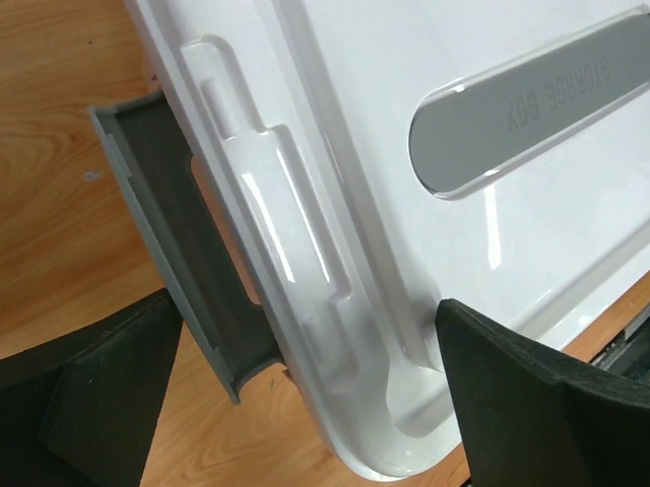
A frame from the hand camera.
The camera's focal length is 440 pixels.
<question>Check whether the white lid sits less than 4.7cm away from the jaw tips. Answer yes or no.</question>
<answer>No</answer>
